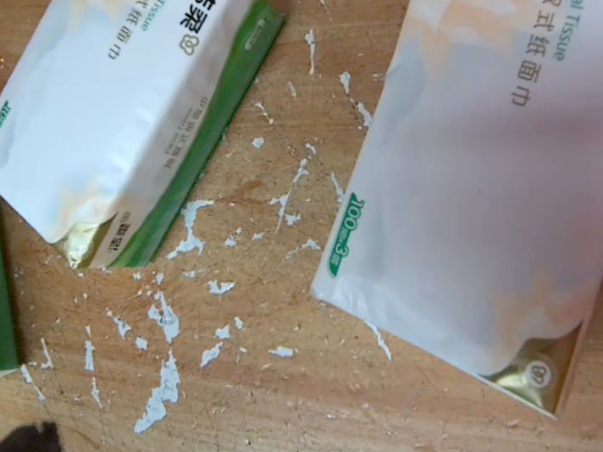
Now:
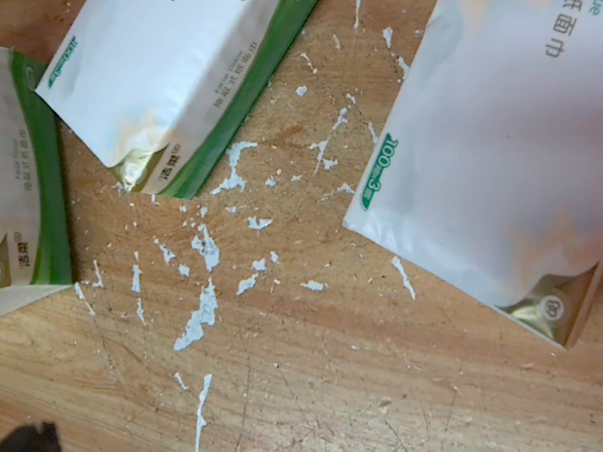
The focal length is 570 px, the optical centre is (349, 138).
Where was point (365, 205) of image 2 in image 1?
[333, 271]
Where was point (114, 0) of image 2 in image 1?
[50, 60]
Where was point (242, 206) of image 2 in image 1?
[201, 270]
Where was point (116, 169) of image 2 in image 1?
[59, 245]
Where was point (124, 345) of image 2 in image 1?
[79, 431]
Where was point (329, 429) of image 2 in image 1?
out of view
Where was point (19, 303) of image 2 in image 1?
out of view
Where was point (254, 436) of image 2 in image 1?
out of view
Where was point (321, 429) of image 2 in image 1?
out of view
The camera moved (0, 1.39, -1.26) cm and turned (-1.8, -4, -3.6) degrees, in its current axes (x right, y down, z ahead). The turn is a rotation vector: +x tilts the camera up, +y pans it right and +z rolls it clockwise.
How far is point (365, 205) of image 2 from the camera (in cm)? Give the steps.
Same point in image 1: (333, 271)
Lens distortion: small, but non-square pixels can throw off triangulation
Depth ~ 21.3 cm
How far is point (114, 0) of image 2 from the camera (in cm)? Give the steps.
Same point in image 1: (50, 60)
Lens distortion: small, but non-square pixels can throw off triangulation
Depth ~ 28.4 cm
